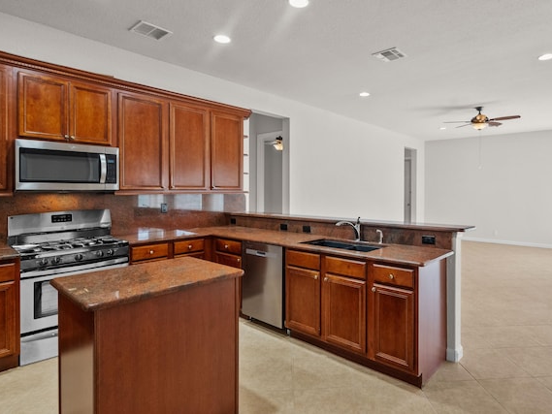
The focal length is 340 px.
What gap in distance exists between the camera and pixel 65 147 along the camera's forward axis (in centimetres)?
287

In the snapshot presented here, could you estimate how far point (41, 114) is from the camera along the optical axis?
9.15ft

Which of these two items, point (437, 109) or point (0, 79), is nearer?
point (0, 79)

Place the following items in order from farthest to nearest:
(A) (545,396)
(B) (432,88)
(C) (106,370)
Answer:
1. (B) (432,88)
2. (A) (545,396)
3. (C) (106,370)

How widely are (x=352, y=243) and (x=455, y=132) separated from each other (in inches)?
264

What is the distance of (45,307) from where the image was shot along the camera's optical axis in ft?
8.84

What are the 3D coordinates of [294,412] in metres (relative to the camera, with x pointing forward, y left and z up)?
(2.12, -0.11, -1.28)

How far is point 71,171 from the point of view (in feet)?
9.63

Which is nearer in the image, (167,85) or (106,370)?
(106,370)

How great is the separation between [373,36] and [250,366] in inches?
124

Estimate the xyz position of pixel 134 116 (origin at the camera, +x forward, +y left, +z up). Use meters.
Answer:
(3.40, 1.42, 0.90)

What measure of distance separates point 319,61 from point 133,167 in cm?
236

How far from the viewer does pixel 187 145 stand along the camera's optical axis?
384 centimetres

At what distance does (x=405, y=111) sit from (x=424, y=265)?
471 cm

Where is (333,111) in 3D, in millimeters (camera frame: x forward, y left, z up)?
(6161, -1034, 1736)

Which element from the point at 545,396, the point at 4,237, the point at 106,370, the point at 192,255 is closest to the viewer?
the point at 106,370

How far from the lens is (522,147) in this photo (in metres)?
8.32

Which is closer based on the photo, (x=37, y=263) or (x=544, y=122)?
(x=37, y=263)

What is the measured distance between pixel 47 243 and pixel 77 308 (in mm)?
1744

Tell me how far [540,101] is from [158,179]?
19.8 ft

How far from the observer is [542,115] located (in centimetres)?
655

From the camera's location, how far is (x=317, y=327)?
290 cm

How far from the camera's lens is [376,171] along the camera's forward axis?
7482 mm
